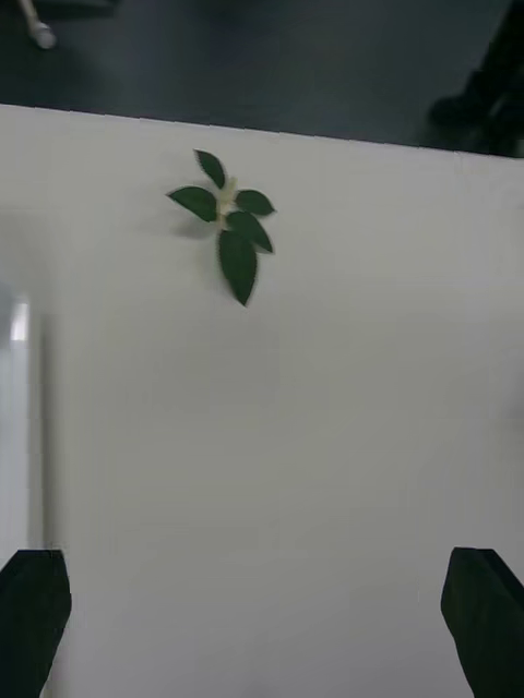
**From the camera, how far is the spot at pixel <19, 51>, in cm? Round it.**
131 centimetres.

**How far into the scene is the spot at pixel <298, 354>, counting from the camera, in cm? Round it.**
41 centimetres.

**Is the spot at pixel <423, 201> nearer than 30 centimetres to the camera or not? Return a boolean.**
False

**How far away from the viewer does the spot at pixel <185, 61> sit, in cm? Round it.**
147 centimetres.

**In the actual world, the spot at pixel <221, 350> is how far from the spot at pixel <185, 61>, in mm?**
1490 millimetres.

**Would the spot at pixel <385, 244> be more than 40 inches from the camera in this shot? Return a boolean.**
False

